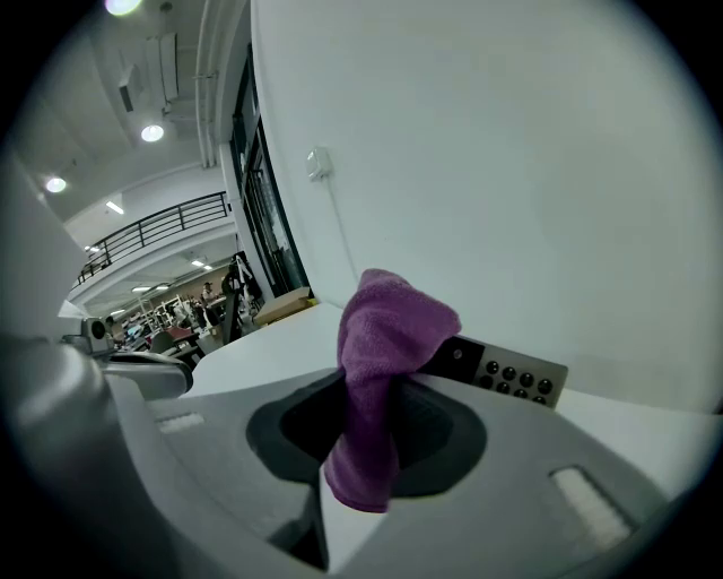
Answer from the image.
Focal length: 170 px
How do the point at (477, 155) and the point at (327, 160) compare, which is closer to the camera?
The point at (477, 155)
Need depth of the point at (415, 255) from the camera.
34.1 centimeters
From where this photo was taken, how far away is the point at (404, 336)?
8.5 centimeters
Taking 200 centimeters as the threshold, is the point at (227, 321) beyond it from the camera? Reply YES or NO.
NO
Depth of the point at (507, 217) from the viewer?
18.8 centimeters
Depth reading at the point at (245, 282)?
330.5 centimeters
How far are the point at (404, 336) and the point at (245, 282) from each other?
413.5 centimeters
